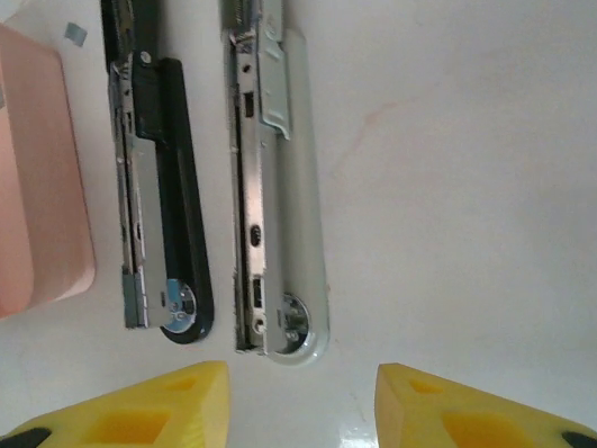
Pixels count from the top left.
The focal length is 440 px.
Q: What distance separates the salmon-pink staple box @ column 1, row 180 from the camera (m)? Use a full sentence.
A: The z-distance from the camera to the salmon-pink staple box @ column 1, row 180 is 0.327 metres.
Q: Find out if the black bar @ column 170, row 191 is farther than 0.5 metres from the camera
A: No
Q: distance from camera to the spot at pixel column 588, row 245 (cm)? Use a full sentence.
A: From the lens, the spot at pixel column 588, row 245 is about 15.1 centimetres away.
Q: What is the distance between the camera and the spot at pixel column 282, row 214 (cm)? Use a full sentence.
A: From the viewpoint of this photo, the spot at pixel column 282, row 214 is 20.0 centimetres away.
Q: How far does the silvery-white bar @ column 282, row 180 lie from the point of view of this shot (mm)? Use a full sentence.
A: The camera sees the silvery-white bar @ column 282, row 180 at a depth of 200 millimetres.
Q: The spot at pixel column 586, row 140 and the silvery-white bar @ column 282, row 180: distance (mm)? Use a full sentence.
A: distance from the spot at pixel column 586, row 140 to the silvery-white bar @ column 282, row 180 is roughly 117 millimetres
